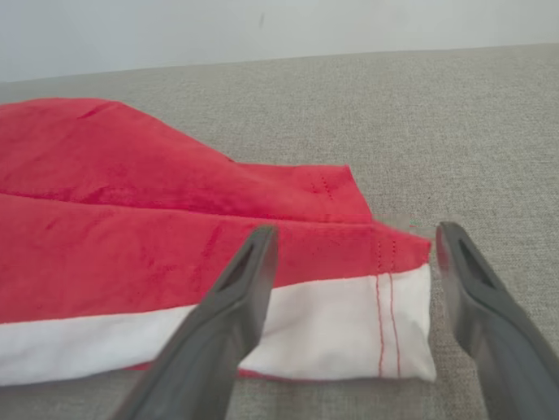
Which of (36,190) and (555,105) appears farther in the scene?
(555,105)

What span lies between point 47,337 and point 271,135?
156 mm

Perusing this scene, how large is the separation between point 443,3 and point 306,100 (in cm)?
35.2

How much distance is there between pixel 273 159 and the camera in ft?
0.78

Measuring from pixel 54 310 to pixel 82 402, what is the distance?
0.04 m

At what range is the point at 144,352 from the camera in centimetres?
15.9

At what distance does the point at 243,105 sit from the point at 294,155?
0.288 ft

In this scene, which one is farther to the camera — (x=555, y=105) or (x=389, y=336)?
(x=555, y=105)

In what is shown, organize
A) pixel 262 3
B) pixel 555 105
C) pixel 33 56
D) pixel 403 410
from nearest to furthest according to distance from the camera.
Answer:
1. pixel 403 410
2. pixel 555 105
3. pixel 262 3
4. pixel 33 56

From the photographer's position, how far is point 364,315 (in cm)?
13.7

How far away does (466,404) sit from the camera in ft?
0.39

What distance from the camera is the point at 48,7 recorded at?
0.62 metres

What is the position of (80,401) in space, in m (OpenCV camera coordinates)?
(-0.071, 0.070, 0.159)

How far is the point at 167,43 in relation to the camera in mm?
618

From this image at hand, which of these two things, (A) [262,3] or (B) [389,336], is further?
(A) [262,3]

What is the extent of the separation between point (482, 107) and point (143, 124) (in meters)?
0.20

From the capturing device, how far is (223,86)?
1.132 feet

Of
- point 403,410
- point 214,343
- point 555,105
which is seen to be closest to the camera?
point 214,343

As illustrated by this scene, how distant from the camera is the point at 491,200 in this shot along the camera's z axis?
0.590ft

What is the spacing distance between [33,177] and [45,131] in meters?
0.02

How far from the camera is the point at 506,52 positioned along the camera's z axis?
339 mm

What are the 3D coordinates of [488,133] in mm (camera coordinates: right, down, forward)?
(127, -48, 223)

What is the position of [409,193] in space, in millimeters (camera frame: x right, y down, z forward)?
(66, -9, 194)
